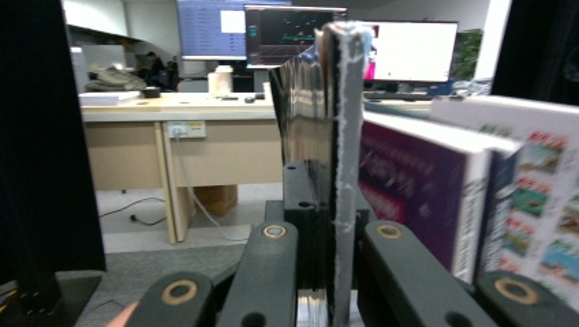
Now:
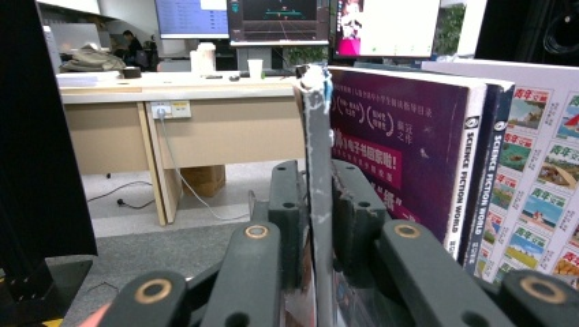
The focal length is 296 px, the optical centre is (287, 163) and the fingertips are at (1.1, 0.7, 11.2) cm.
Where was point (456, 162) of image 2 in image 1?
[457, 229]
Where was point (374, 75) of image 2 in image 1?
[375, 125]
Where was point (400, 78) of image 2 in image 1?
[401, 132]
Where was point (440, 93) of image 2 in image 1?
[441, 153]
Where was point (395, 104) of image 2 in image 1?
[397, 153]
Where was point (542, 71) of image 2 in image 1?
[559, 116]
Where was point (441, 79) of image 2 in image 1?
[444, 137]
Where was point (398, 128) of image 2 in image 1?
[399, 178]
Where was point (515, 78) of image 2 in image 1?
[529, 122]
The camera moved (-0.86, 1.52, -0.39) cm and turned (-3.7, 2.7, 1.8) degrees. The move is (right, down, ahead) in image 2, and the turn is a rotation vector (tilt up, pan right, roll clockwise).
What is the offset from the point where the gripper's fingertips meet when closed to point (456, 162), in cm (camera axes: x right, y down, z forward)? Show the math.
Same point in image 1: (457, 229)
Lens distortion: small
Corrected for the turn = (457, 229) rotated by (3.7, -2.7, -1.8) degrees = (439, 203)
Disparity in y = 203 − 162 = 41 px
Pixels from centre = 203 − 163 = 40 px
Depth = (focal length × move down − pixels from centre × move ahead) / disparity = (296 × 1.52 − 40 × (-0.39)) / 41 = (449.92 − (-15.6)) / 41 = 465.52 / 41 = 11.4 cm
Right of the camera = (x − centre x) × depth / focal length = (456 − 287) × 11.4 / 296 = 6.5 cm
Down from the camera = (y − centre y) × depth / focal length = (162 − 163) × 11.4 / 296 = 0.0 cm
From the fingertips = (right, down, depth) − fingertips = (6.5, 0.0, 11.4) − (1.1, 0.7, 11.2) = (5.4, -0.7, 0.2) cm
Between the fingers? no
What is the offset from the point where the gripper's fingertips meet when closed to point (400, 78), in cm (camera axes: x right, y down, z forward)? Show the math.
Same point in image 1: (401, 132)
Lens distortion: small
Corrected for the turn = (401, 132) rotated by (3.7, -2.7, -1.8) degrees = (385, 110)
Disparity in y = 110 − 78 = 32 px
Pixels from centre = 110 − 163 = -53 px
Depth = (focal length × move down − pixels from centre × move ahead) / disparity = (296 × 1.52 − (-53) × (-0.39)) / 32 = (449.92 − 20.67) / 32 = 429.25 / 32 = 13.4 cm
Right of the camera = (x − centre x) × depth / focal length = (400 − 287) × 13.4 / 296 = 5.1 cm
Down from the camera = (y − centre y) × depth / focal length = (78 − 163) × 13.4 / 296 = -3.8 cm
From the fingertips = (right, down, depth) − fingertips = (5.1, -3.8, 13.4) − (1.1, 0.7, 11.2) = (4.0, -4.5, 2.2) cm
Between the fingers? no
